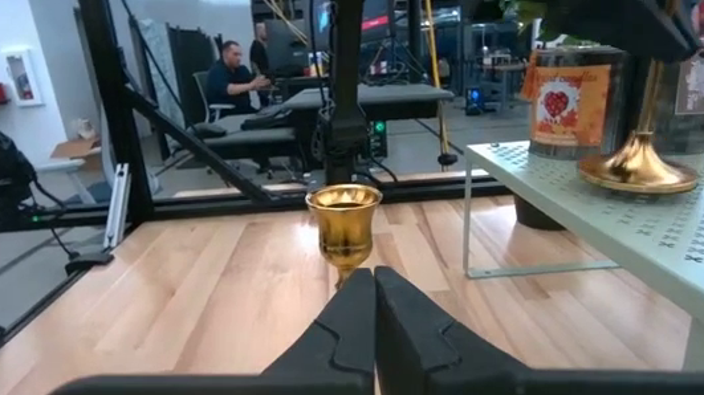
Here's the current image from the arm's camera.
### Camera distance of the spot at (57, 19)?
around 448.5 centimeters

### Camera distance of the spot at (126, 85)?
around 68.2 centimeters

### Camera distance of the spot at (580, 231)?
around 25.9 centimeters

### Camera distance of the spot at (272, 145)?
around 117.1 centimeters

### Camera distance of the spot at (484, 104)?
around 575.5 centimeters

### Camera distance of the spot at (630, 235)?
around 22.5 centimeters

